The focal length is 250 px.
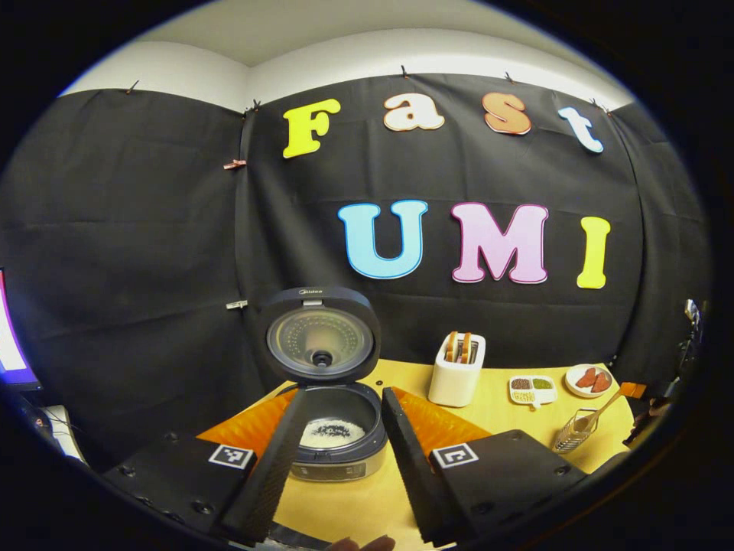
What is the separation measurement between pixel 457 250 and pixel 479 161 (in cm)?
37.9

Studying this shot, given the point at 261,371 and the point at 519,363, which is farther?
the point at 261,371

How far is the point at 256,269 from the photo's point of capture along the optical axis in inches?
41.07

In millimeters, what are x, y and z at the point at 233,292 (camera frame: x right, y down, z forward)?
(-593, 86, 990)

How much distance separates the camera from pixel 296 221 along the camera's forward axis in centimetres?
99.1

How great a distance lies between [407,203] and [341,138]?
42.6 centimetres

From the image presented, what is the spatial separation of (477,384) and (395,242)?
2.045 ft

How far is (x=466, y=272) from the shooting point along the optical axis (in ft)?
2.69

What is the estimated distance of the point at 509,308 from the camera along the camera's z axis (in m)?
0.78

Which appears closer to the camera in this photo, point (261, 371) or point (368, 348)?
point (368, 348)

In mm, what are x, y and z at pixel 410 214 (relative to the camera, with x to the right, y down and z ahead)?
(155, -244, 846)

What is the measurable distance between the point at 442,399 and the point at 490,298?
0.43 metres

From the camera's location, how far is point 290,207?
3.254 ft

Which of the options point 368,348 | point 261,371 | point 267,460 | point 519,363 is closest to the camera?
point 267,460

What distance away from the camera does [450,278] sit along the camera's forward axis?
0.84 metres

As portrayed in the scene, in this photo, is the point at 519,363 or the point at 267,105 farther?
the point at 267,105

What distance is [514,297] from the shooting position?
767 millimetres

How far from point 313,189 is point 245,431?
100.4 centimetres

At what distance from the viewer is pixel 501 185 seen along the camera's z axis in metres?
0.72

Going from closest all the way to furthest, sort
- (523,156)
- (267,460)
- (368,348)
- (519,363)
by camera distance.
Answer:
(267,460) → (368,348) → (523,156) → (519,363)

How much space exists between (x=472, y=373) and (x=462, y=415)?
0.473 feet

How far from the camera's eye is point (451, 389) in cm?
55.4

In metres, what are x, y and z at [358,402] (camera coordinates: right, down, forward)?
(-0.014, 0.297, 0.448)
